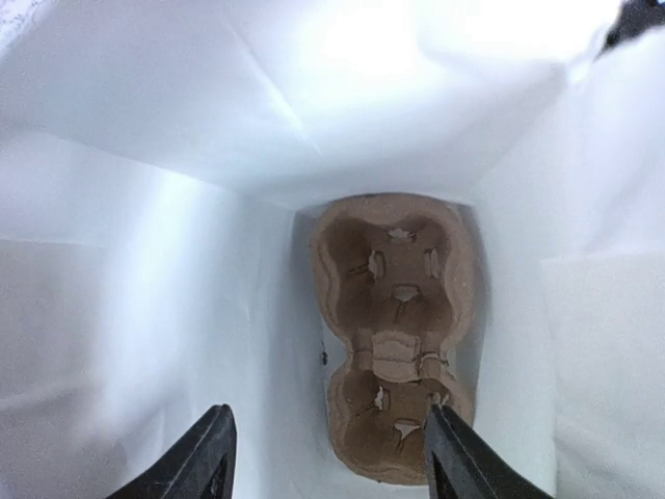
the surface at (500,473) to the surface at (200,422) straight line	7.1 cm
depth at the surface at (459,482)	6.6 cm
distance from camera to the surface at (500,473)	5.6 cm
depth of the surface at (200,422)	7.8 cm
